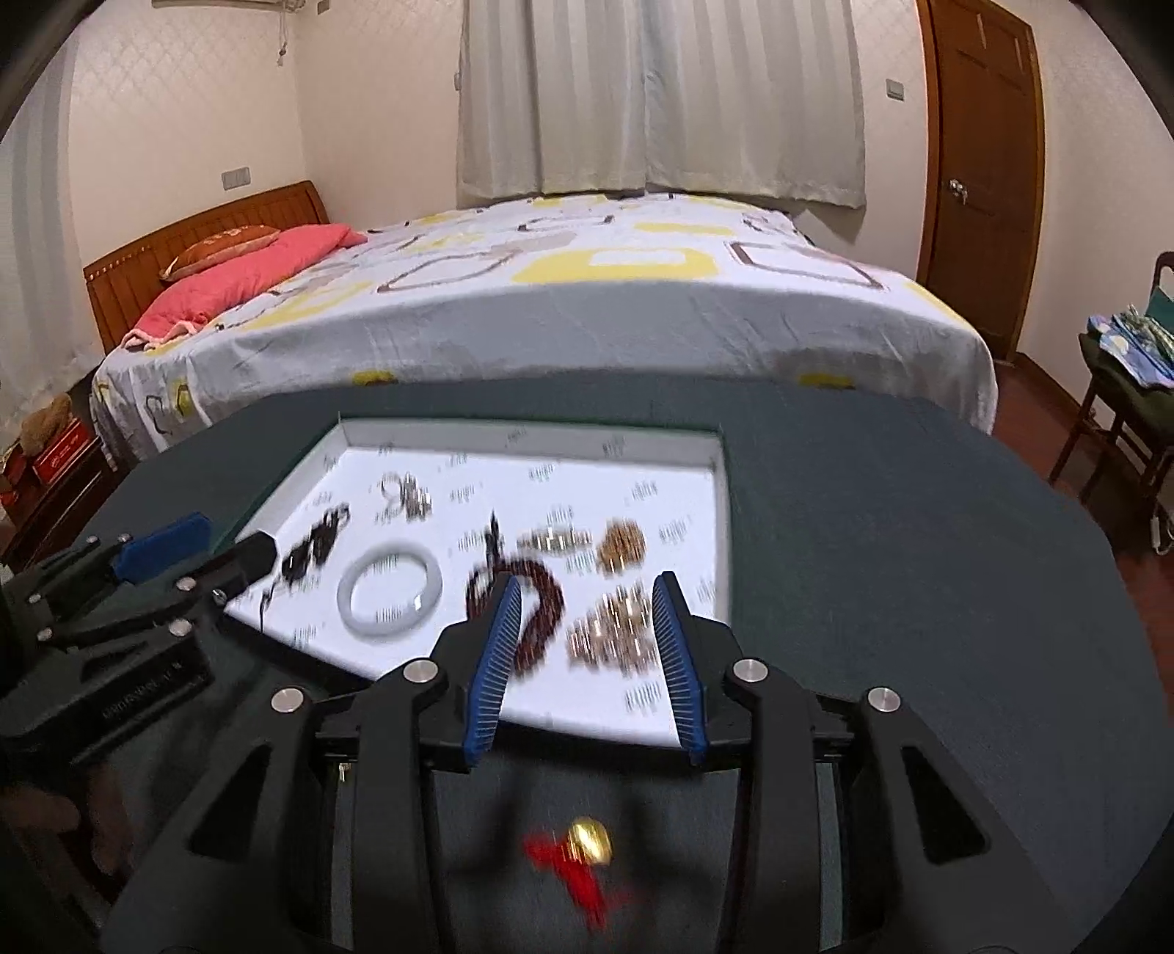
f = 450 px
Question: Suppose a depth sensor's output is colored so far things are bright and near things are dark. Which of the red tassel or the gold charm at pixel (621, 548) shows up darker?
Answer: The red tassel.

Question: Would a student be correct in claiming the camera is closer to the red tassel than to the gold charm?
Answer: Yes.

